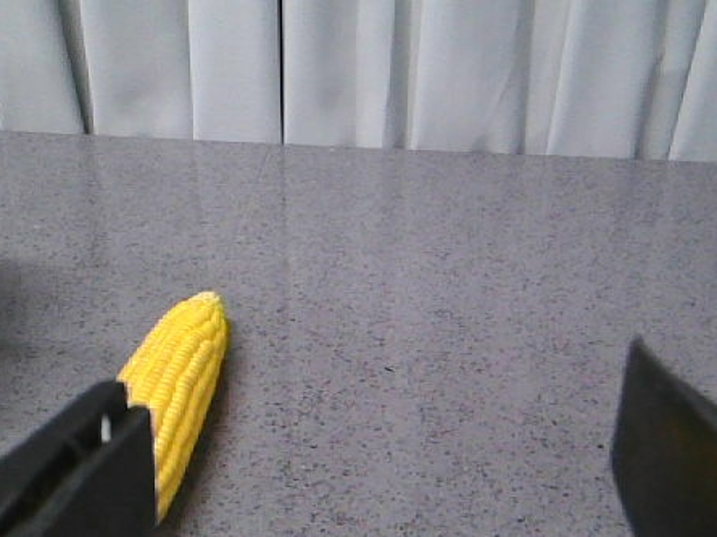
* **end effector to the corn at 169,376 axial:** 0.24 meters
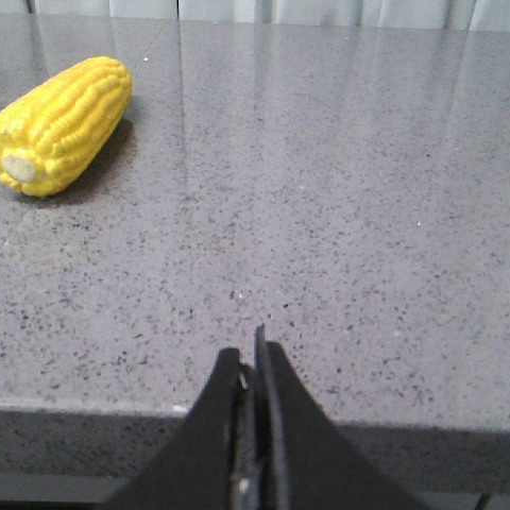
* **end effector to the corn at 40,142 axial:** 0.17 meters
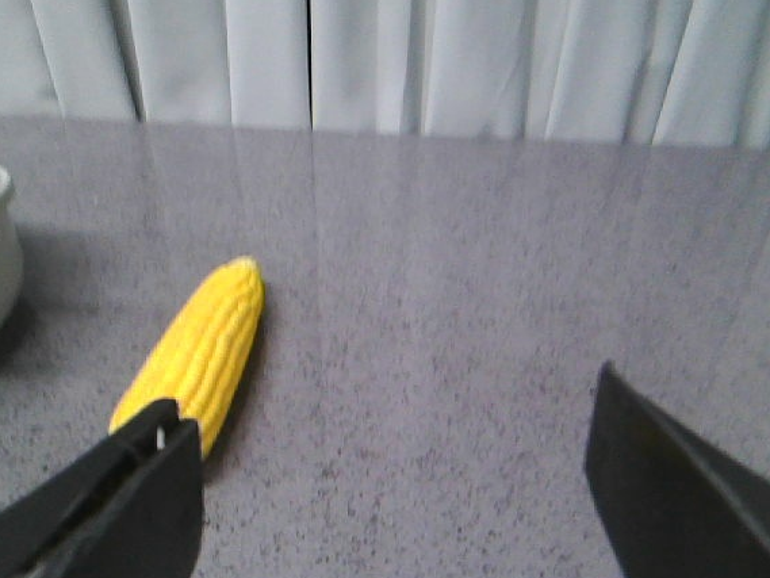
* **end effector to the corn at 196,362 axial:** 0.22 meters
